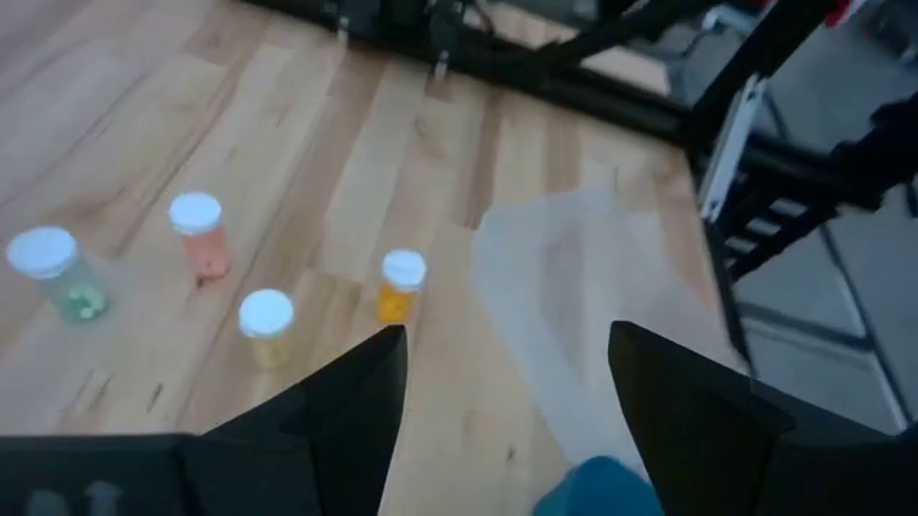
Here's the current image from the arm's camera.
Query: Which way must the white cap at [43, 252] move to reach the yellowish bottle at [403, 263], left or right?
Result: right
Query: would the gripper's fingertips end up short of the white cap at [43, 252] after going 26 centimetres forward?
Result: nope
